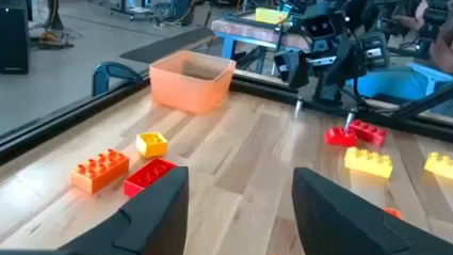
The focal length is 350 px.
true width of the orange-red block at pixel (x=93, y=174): 3.4 cm
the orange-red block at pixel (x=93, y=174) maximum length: 6.9 cm
